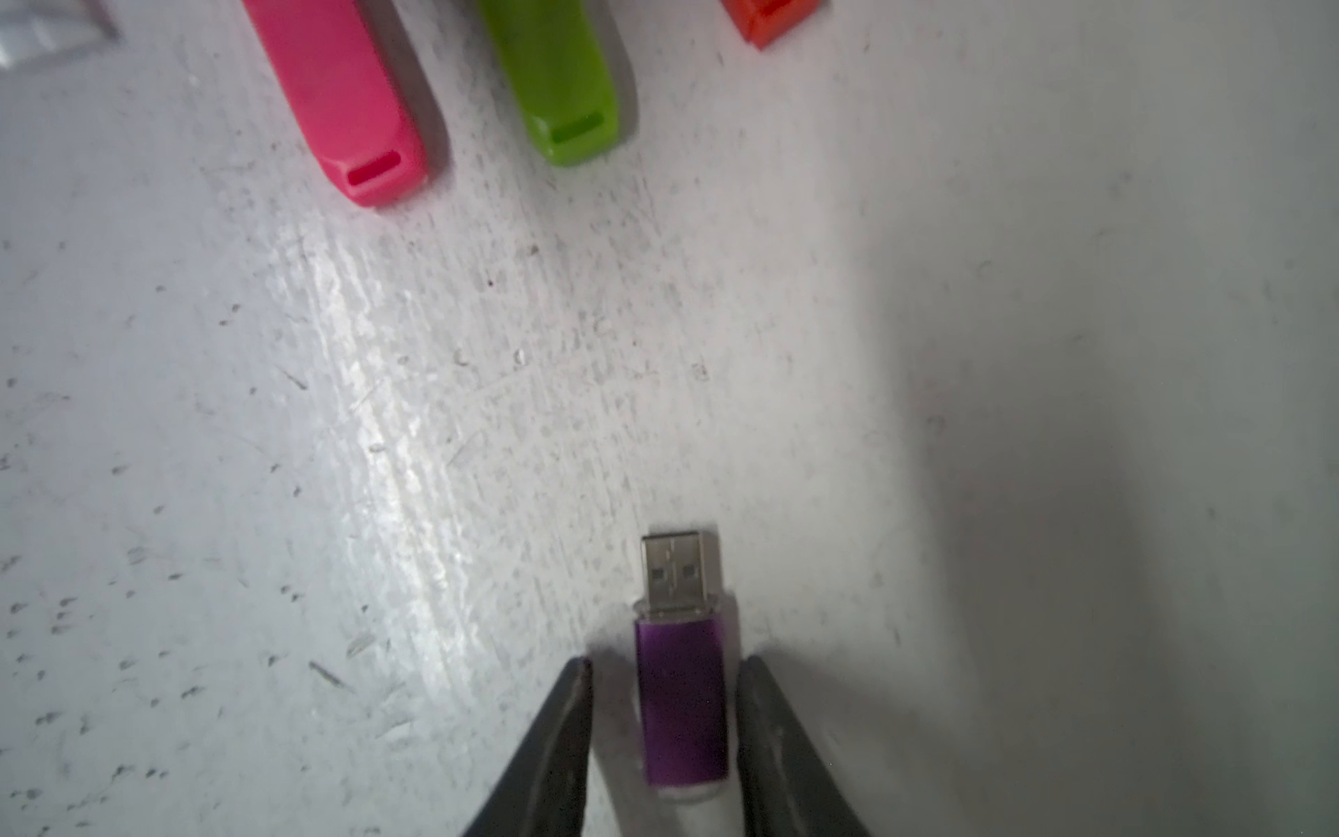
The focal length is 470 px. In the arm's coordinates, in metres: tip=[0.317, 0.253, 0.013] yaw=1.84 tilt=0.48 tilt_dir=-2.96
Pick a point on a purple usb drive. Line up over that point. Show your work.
Purple usb drive: at (681, 711)
Going straight down, the gripper lands at: (667, 682)
Gap right in the picture ~ 0.002 m
Gap up in the picture ~ -0.003 m
Picture right, in the arm's axes = (cos(yaw), sin(yaw)) = (cos(1.84), sin(1.84)) = (-0.266, 0.964)
Picture up, in the arm's axes = (-sin(yaw), cos(yaw)) = (-0.964, -0.266)
Move = gap right * picture right + gap up * picture up = 0.002 * (-0.266, 0.964) + (-0.003) * (-0.964, -0.266) = (0.002, 0.003) m
Target = tip + move = (0.317, 0.253) + (0.002, 0.003) = (0.319, 0.256) m
Length of the move = sqrt(0.002**2 + 0.003**2) = 0.004 m
Lined up to begin with (within 0.02 m)? 0.004 < 0.02, so yes
